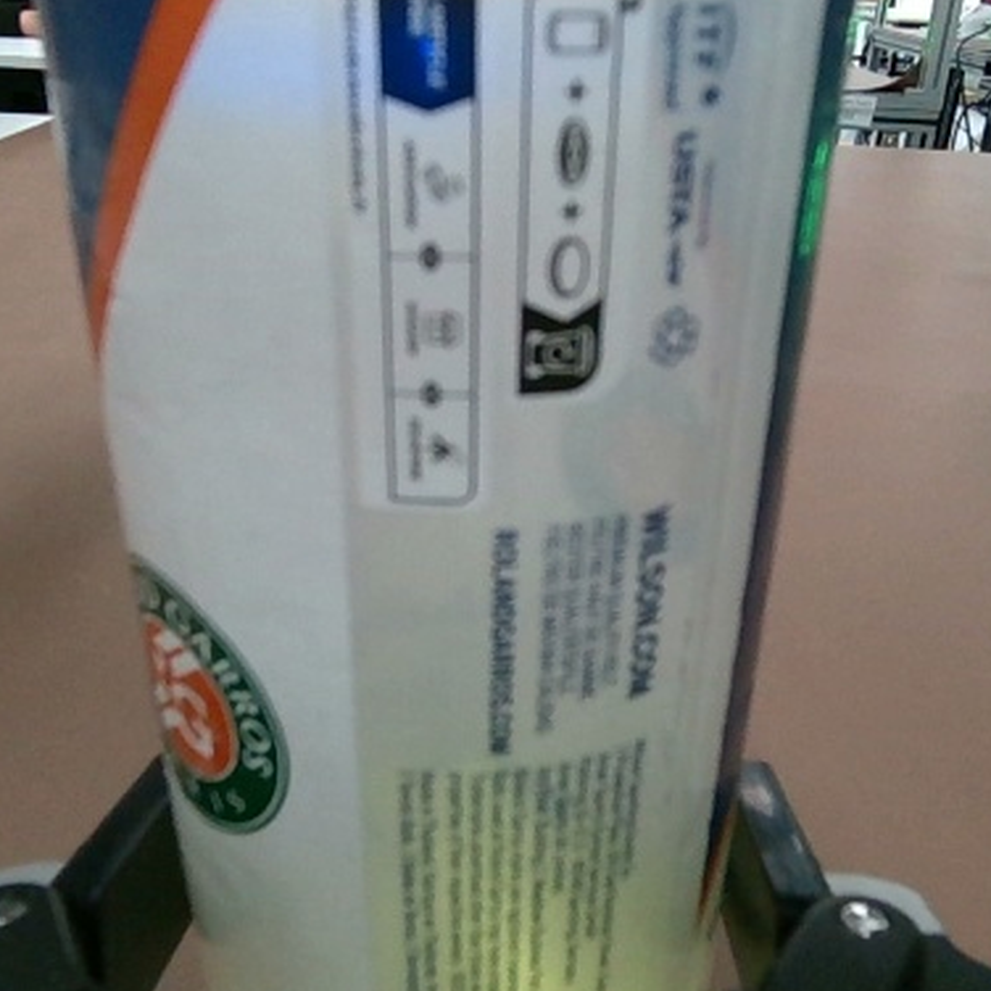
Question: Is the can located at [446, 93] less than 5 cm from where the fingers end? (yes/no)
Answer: No

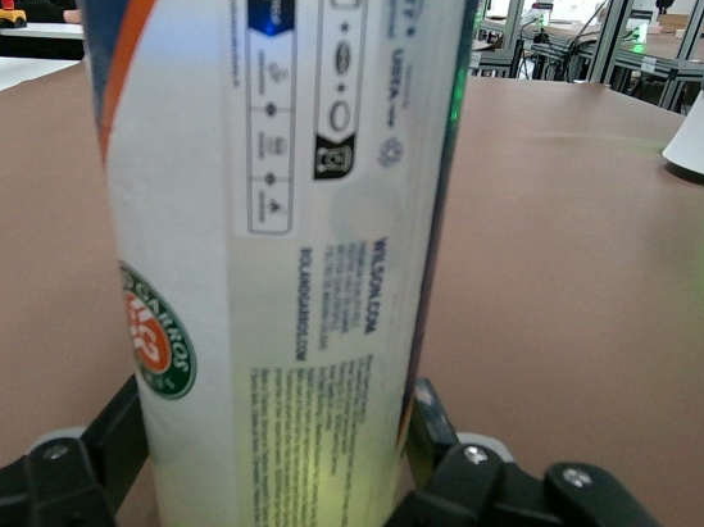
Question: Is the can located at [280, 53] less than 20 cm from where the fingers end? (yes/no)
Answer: Yes

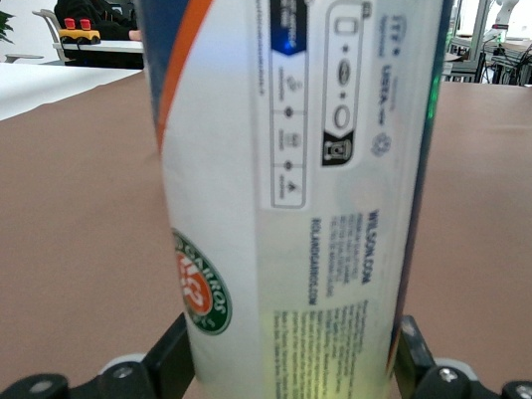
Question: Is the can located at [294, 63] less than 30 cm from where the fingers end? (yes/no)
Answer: Yes

